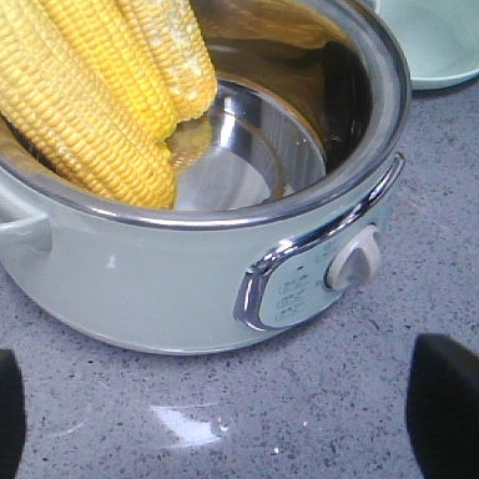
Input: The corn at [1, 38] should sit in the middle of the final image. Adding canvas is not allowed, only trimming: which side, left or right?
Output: right
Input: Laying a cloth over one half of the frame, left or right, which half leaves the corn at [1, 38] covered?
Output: left
